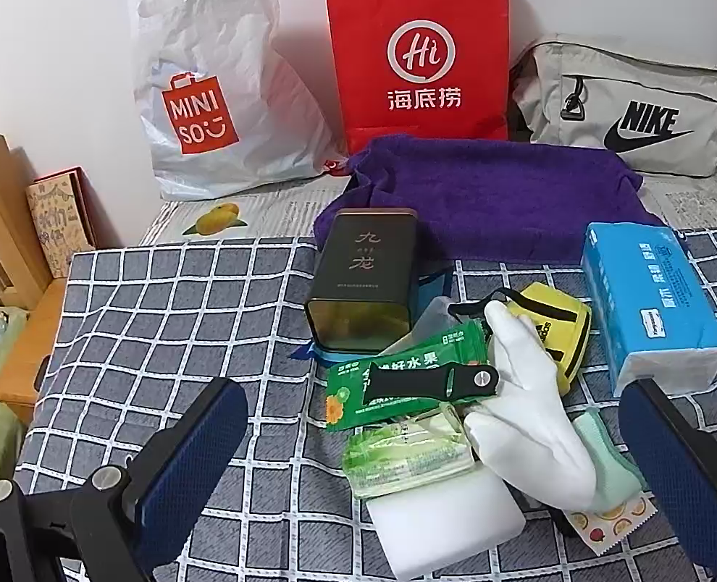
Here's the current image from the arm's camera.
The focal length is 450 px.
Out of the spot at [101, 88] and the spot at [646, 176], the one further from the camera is the spot at [101, 88].
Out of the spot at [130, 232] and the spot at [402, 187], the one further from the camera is the spot at [130, 232].
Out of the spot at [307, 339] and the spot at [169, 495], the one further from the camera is the spot at [307, 339].
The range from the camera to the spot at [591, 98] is 49.4 cm.
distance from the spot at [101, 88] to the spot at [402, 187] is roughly 58.6 cm
